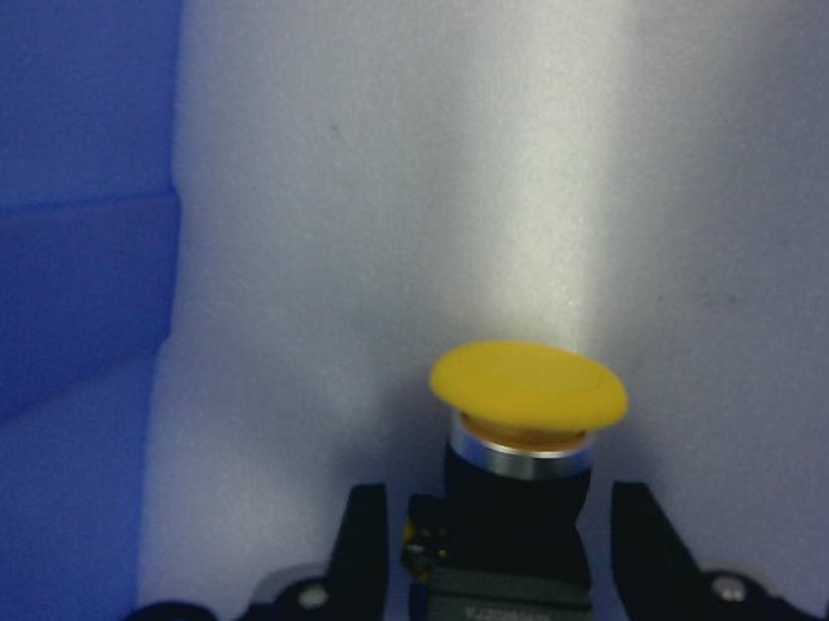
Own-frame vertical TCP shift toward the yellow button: up
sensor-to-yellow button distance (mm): 145
